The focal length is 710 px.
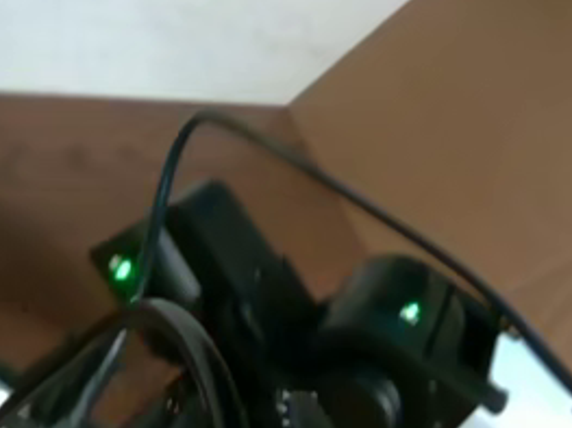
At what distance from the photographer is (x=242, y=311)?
0.297 m

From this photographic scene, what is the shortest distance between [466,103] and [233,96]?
1.055ft

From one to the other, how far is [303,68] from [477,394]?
81.2 cm

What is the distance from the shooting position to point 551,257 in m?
0.935

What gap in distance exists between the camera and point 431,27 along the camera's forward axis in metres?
0.988

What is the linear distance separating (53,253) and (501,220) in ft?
1.964

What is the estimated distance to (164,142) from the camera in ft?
2.774

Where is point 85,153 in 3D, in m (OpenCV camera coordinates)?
(-0.212, -0.065, 0.737)

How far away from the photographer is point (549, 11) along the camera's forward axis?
903mm

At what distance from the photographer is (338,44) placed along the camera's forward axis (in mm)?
1013

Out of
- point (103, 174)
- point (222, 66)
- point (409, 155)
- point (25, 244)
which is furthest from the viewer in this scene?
point (409, 155)

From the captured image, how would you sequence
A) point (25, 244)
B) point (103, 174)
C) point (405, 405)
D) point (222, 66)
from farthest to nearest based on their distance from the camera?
point (222, 66)
point (103, 174)
point (25, 244)
point (405, 405)

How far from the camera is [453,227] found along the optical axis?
1.001 metres

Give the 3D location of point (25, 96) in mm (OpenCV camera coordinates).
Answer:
(-270, -122, 713)

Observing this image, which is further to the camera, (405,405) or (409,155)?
(409,155)

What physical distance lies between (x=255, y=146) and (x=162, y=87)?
18.2 centimetres

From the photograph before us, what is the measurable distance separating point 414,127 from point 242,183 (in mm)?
272

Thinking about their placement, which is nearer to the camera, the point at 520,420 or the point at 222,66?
the point at 520,420

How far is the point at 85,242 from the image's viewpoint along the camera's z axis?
26.43 inches

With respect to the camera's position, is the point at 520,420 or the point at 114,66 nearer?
the point at 520,420

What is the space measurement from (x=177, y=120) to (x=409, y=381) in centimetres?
66.9

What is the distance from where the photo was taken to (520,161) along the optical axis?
3.092 ft

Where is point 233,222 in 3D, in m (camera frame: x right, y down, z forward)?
(-0.024, 0.004, 0.315)
